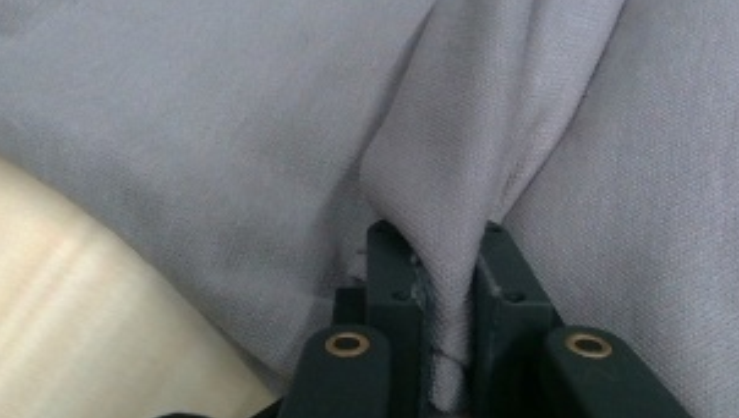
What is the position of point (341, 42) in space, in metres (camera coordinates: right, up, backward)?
(-0.006, 0.038, -0.121)

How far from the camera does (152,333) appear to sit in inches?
4.42

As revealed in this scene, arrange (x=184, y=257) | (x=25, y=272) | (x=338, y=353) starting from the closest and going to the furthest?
(x=338, y=353), (x=184, y=257), (x=25, y=272)

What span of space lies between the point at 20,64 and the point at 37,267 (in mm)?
43

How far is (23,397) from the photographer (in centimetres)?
10.7

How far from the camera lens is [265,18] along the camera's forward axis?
0.411 ft

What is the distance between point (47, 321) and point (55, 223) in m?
0.022

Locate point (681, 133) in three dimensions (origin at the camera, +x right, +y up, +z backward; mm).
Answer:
(61, 15, -102)

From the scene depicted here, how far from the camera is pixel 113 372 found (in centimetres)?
10.9

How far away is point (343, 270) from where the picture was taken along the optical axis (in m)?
0.094

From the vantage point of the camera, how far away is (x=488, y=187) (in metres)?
0.096

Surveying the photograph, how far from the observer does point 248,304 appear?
0.302 feet

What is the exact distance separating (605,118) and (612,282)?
0.035m

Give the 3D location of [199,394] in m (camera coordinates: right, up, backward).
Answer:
(-0.035, -0.038, -0.108)

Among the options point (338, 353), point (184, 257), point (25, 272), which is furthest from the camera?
point (25, 272)

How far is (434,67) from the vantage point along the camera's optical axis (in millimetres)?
111

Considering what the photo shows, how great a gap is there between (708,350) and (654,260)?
0.69 inches

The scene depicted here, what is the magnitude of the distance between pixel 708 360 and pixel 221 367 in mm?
89

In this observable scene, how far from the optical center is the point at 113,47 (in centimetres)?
11.9

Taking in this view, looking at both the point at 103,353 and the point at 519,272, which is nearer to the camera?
the point at 519,272

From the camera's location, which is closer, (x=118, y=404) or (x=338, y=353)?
(x=338, y=353)

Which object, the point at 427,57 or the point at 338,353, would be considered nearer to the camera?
the point at 338,353

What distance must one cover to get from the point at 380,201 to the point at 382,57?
3.9cm
